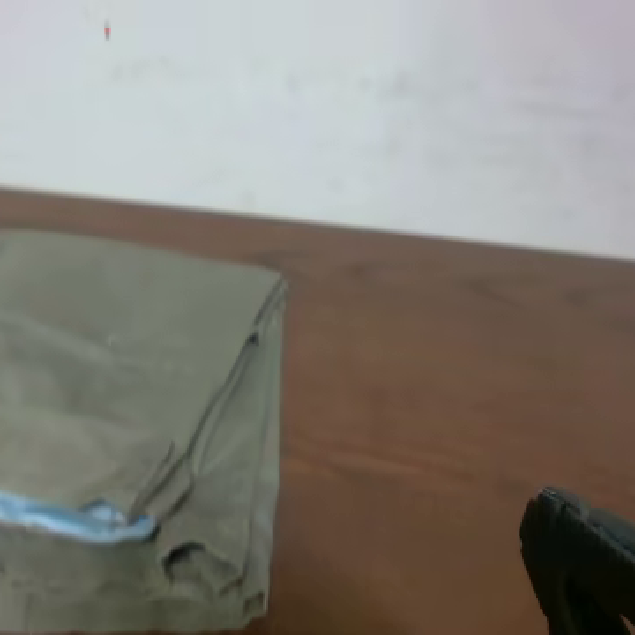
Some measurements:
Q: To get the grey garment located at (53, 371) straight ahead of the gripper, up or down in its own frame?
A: Down.
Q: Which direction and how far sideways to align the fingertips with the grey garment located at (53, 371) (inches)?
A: Left by 4.6 in.
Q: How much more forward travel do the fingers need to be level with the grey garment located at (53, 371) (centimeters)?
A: Roughly 21.1 cm.
